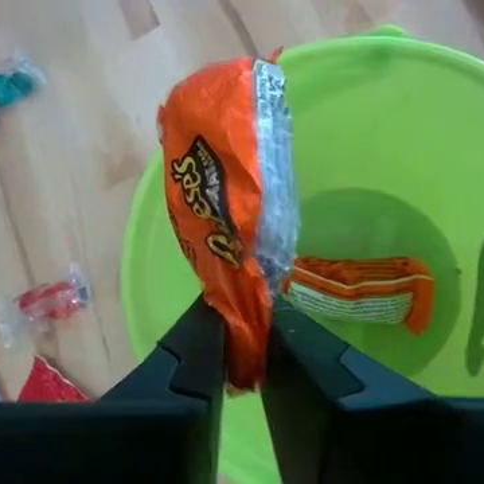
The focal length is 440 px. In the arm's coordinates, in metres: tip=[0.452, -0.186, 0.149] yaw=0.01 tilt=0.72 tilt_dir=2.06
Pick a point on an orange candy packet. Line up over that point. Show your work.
Orange candy packet: pixel (229, 202)
Where the gripper would land: (324, 338)
Gap right in the image ≈ 0.006 m (measured parallel to the ground, though from here the point appears left of the landing spot)
Gap up in the image ≈ 0.018 m
Image right, in the arm's axes = (cos(yaw), sin(yaw)) = (cos(0.01), sin(0.01)) = (1.000, 0.010)
Image up, in the arm's axes = (-sin(yaw), cos(yaw)) = (-0.010, 1.000)
Move = gap right · image right + gap up · image up = 0.006 · (1.000, 0.010) + 0.018 · (-0.010, 1.000) = (0.006, 0.018) m
Target = tip + move = (0.452, -0.186) + (0.006, 0.018) = (0.458, -0.168) m
Distance to move = √(0.006² + 0.018²) = 0.019 m
Lined up to begin with (within 0.02 m)? 0.019 < 0.02, so yes
